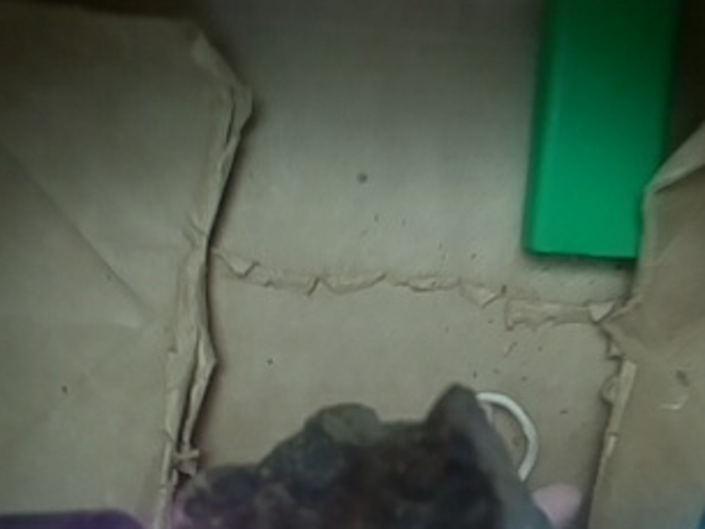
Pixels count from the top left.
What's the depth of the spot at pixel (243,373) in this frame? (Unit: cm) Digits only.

19.5

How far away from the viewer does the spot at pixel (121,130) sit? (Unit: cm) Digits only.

19.1

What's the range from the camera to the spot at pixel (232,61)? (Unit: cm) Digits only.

19.4

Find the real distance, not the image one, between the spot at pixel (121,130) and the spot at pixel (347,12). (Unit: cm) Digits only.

6.3

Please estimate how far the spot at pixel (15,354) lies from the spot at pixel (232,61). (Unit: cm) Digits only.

9.2

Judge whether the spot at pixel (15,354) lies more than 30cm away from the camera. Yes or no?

No

